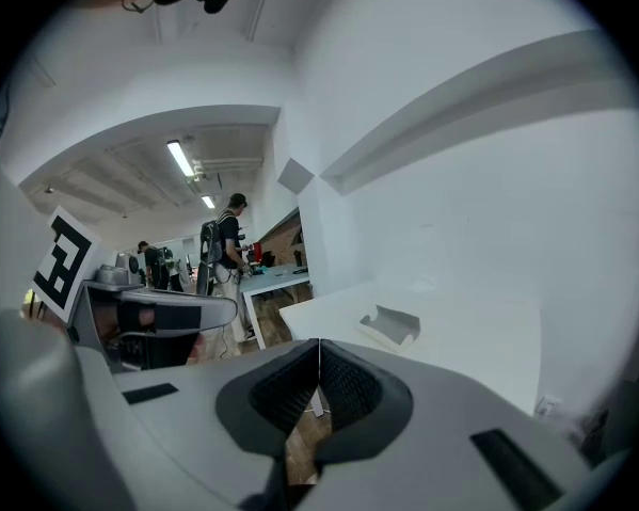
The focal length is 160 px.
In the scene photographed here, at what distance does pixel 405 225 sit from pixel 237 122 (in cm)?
155.8

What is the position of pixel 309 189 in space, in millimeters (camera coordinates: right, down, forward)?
(-73, -495, 1155)

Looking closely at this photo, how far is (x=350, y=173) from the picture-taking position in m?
0.997

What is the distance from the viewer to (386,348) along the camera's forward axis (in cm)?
34.9

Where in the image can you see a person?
[227, 252]

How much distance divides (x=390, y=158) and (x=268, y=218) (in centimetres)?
276.7

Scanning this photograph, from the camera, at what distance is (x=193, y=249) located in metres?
4.912

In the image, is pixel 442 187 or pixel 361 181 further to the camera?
pixel 361 181

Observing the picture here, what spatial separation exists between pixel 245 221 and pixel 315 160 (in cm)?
471.7

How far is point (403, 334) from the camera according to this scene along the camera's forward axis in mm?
365

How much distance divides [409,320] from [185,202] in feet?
23.430

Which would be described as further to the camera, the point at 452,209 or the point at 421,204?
the point at 421,204

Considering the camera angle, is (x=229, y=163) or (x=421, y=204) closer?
(x=421, y=204)

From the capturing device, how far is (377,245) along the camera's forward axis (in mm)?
909

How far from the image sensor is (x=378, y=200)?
84.0 centimetres

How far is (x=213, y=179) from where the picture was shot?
353.2 cm

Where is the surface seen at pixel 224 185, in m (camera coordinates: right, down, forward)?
(-2.774, -2.056, 4.130)

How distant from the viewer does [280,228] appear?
291.4 cm
